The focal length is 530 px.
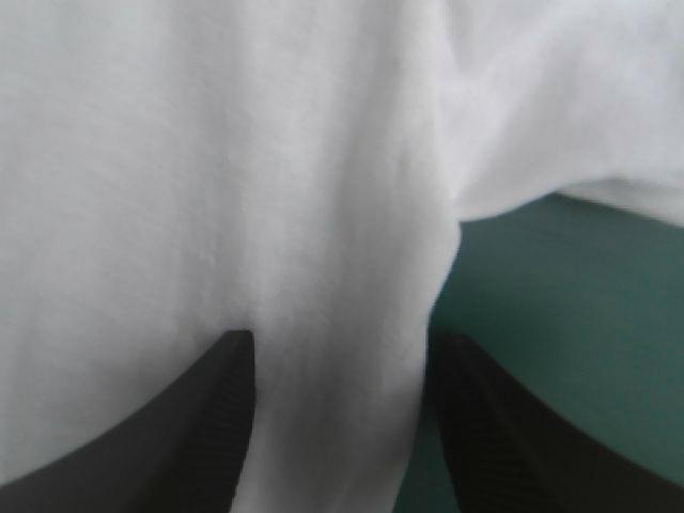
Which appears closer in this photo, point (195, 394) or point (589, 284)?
point (195, 394)

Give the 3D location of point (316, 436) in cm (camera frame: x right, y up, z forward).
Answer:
(-0.6, -4.8, 12.5)

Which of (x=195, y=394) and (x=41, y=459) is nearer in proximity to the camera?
(x=195, y=394)

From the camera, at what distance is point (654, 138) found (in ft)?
0.393

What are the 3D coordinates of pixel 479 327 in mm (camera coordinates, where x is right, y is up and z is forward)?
(32, -23, 124)

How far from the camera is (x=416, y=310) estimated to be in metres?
0.123

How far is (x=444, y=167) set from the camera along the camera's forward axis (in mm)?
120

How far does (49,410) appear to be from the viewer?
0.124 meters

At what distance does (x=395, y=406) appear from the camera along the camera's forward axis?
125 mm

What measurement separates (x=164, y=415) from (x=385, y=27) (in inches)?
3.48

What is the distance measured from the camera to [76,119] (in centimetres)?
11.6

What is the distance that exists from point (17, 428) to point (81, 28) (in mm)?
93

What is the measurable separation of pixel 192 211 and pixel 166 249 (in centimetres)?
1.1

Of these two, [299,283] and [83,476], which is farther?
[299,283]

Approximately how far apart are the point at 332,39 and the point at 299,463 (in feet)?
0.322

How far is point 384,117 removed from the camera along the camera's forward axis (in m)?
0.118

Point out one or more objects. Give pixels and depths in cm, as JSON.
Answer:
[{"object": "T-shirt", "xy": [215, 160], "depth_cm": 11.8}]

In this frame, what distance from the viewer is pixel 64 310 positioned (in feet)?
0.399
